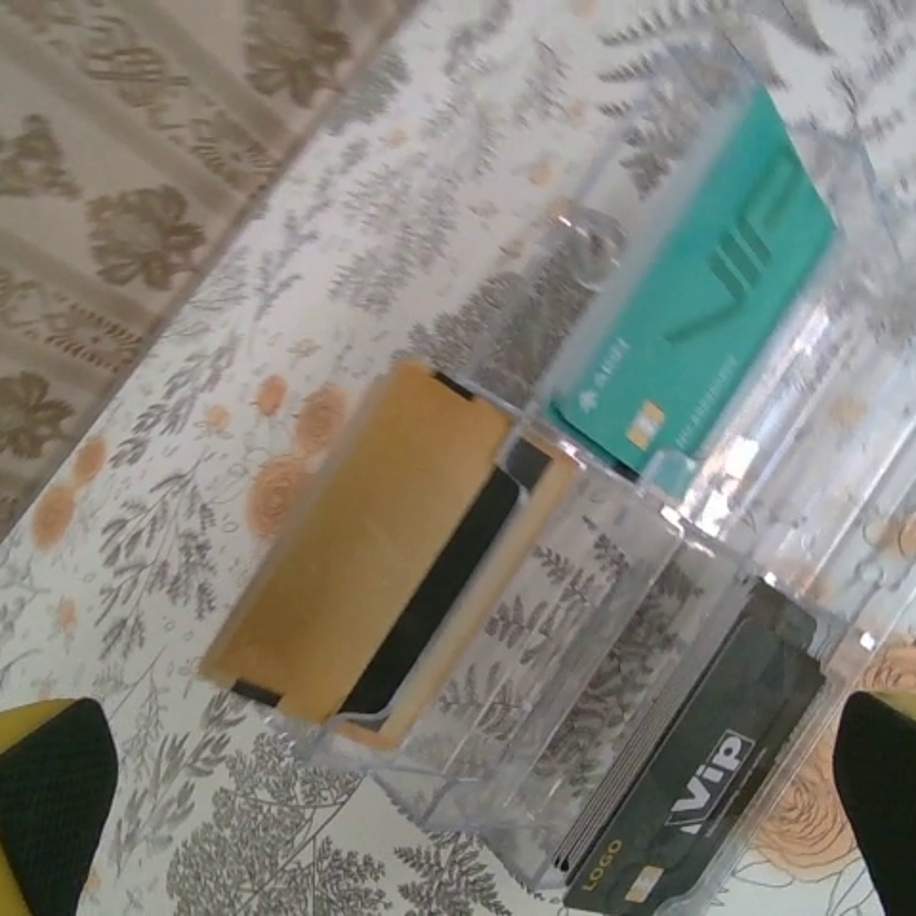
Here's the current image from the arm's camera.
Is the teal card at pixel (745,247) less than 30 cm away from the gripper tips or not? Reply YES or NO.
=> YES
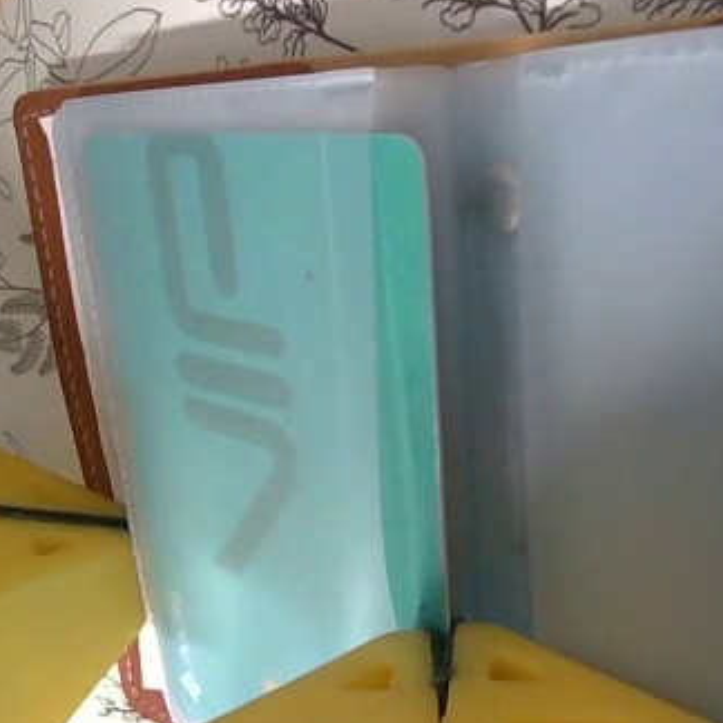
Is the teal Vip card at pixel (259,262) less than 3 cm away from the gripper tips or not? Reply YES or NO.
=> NO
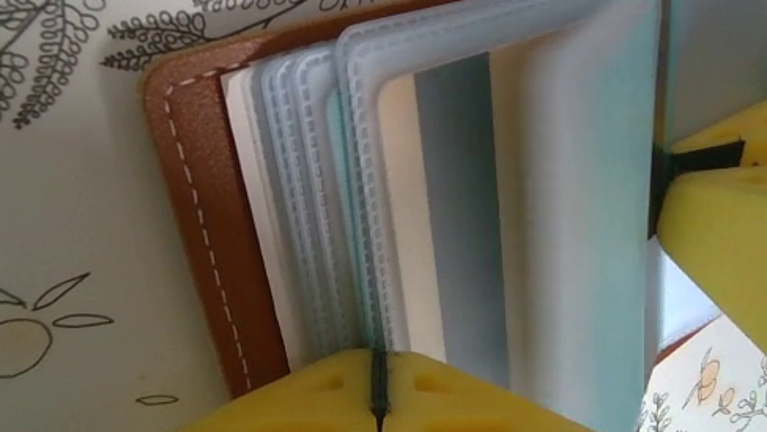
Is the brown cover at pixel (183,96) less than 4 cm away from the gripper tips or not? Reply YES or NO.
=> NO
